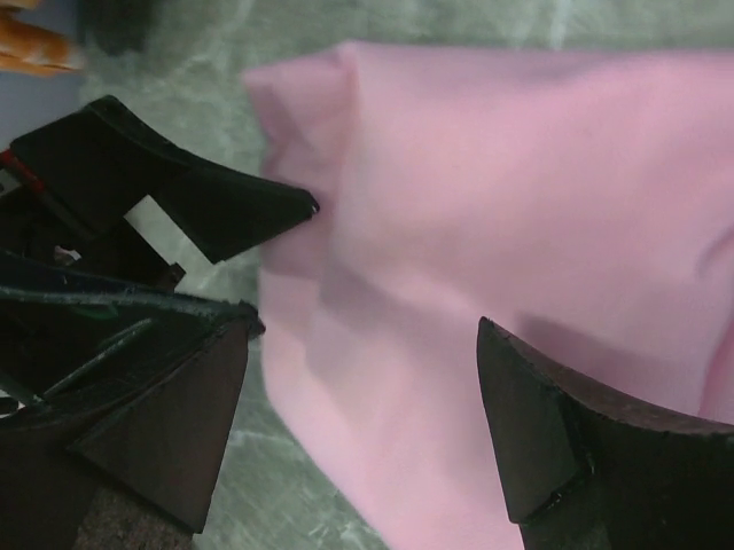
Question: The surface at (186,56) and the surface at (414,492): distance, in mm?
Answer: Around 338mm.

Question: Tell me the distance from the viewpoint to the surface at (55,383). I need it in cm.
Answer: Around 15.7cm.

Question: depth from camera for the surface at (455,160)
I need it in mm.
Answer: Around 158mm.

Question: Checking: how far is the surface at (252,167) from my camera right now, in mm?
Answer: Around 300mm.

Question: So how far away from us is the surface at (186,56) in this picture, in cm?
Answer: Around 33.9cm.

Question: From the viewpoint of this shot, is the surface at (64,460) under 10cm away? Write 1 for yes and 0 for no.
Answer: 1

